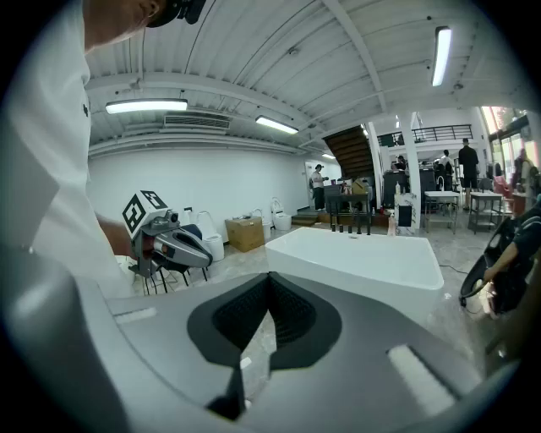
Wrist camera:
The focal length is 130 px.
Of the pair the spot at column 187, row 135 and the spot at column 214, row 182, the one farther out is the spot at column 214, row 182.
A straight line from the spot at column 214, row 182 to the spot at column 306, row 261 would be 2.86 m long.
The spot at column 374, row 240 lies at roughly 1.07 m from the camera.
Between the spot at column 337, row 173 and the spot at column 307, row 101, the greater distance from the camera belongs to the spot at column 337, row 173.
